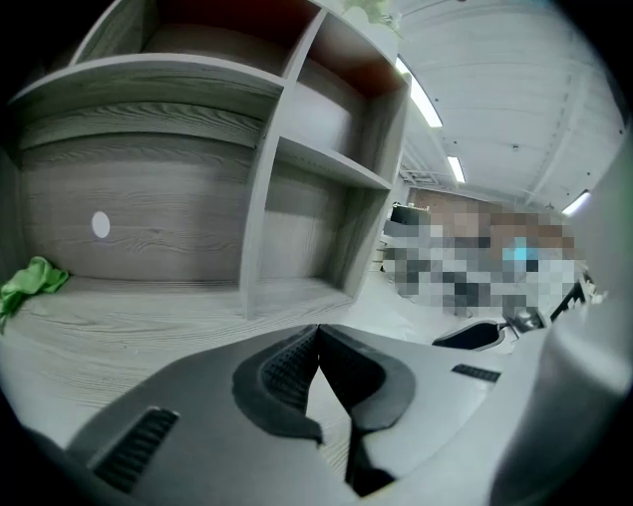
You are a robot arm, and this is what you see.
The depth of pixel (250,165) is 0.247 m.
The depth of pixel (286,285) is 0.353 m.
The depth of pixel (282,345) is 0.072 m.
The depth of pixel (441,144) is 2.073 m.
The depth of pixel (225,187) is 0.242 m.
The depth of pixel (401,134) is 0.251 m.
